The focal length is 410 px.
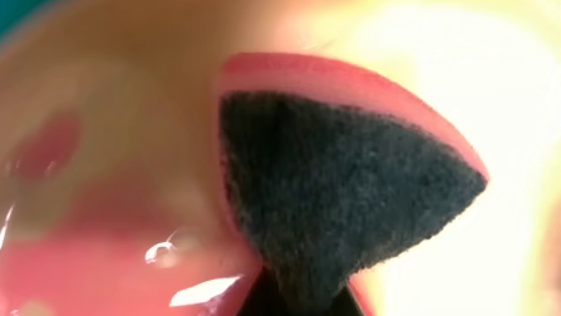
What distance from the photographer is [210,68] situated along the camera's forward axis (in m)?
0.093

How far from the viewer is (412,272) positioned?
117mm

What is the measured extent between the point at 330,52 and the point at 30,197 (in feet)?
0.258

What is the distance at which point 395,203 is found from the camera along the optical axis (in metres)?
0.075

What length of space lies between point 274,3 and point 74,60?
0.148ft

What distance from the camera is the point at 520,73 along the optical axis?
0.104 m

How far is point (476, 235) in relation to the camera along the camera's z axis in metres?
0.117

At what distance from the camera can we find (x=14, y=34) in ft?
0.273

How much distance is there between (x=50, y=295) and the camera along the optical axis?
10.6 centimetres

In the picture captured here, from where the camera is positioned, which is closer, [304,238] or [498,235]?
[304,238]

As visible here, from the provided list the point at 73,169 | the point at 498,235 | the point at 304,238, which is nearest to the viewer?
the point at 304,238

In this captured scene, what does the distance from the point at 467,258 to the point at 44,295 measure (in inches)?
4.50

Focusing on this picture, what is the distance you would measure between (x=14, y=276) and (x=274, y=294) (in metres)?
0.070

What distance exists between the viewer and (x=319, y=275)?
0.241 ft

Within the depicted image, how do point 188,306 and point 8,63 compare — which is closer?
point 8,63

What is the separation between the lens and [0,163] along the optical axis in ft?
0.308

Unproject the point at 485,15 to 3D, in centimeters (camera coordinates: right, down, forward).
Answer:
(5.1, -3.5, 9.6)

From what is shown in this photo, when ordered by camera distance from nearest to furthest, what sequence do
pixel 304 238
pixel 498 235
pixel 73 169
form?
pixel 304 238 → pixel 73 169 → pixel 498 235

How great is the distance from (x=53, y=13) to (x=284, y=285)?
71 millimetres

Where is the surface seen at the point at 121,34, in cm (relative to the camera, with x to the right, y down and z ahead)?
(-3.4, -2.7, 8.8)

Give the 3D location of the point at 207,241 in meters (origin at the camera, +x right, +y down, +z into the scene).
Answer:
(-0.018, 0.021, 0.106)

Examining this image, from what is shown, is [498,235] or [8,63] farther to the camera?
[498,235]
